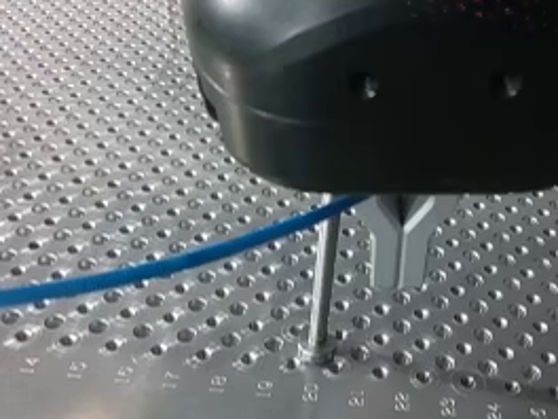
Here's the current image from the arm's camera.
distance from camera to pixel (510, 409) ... 27 cm.
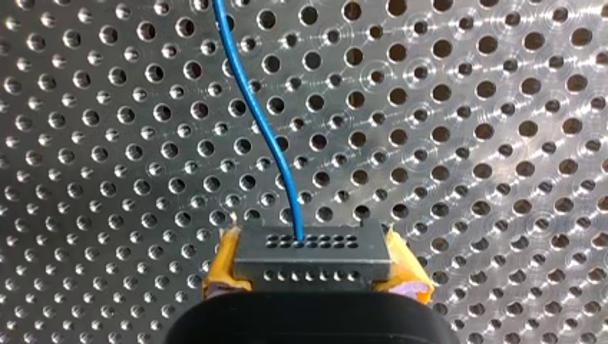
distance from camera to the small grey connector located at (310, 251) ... 11 cm.
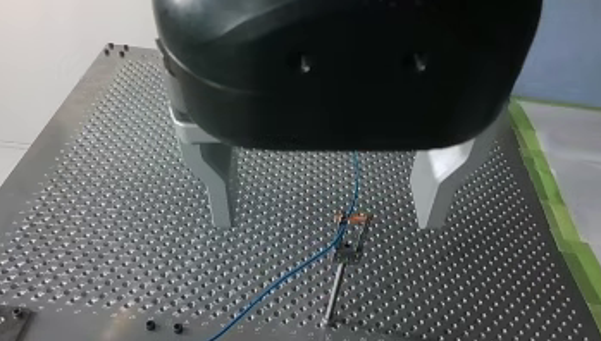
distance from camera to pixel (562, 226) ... 79 cm.
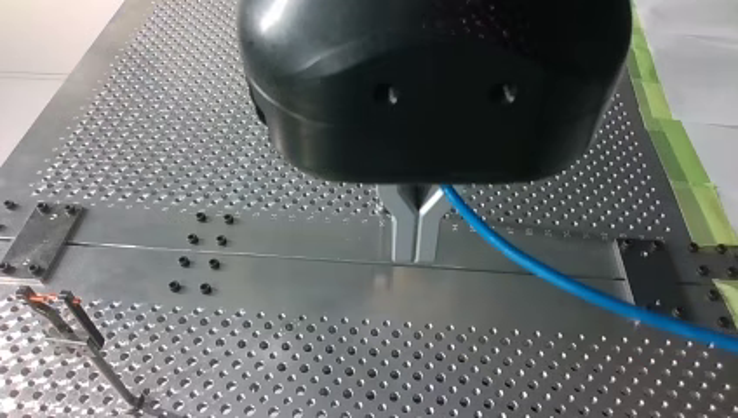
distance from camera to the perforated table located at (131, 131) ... 67 cm.
